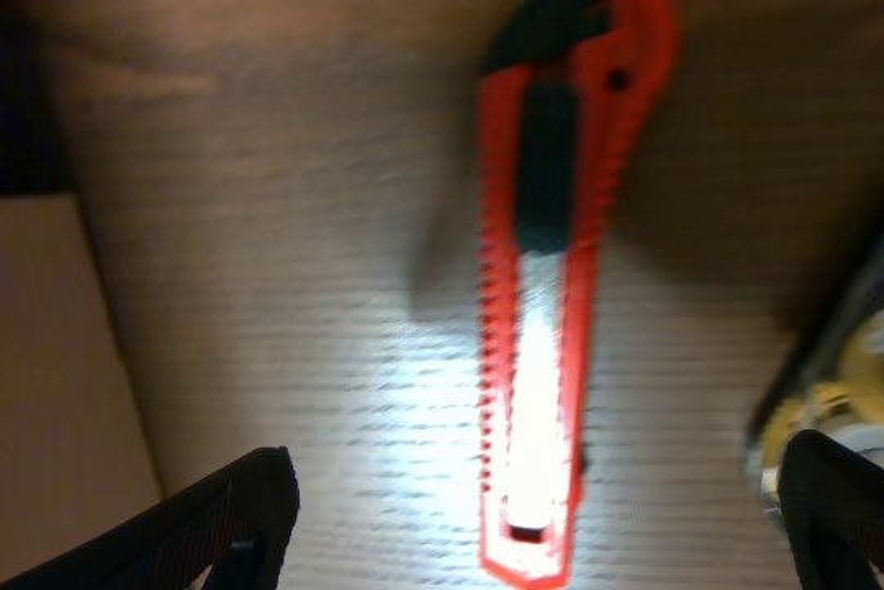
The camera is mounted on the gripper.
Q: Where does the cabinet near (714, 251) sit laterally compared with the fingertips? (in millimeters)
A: not in the image
